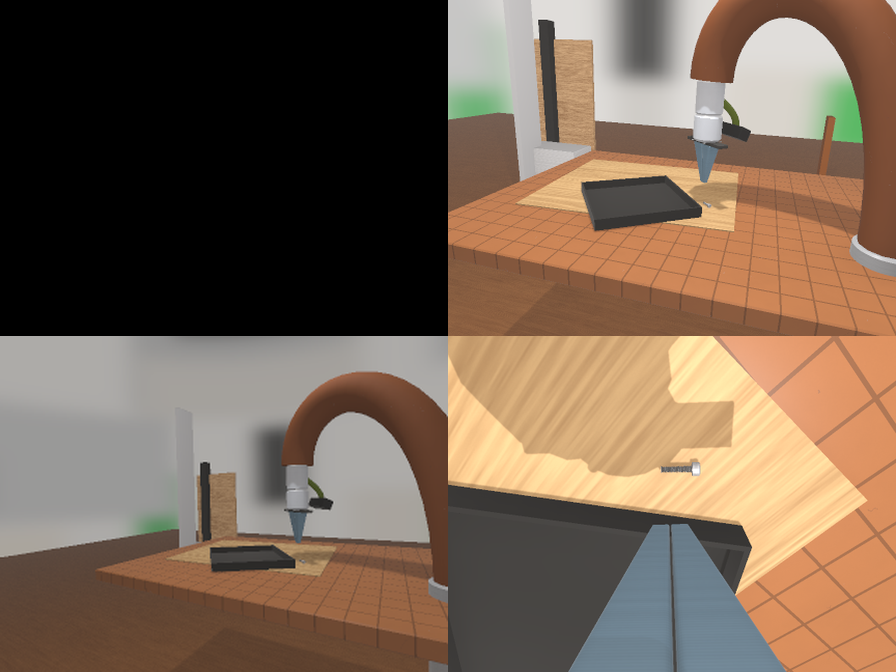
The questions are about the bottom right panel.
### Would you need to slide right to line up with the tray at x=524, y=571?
No

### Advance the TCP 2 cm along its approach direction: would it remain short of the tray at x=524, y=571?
Yes

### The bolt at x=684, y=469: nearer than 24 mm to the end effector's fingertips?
No

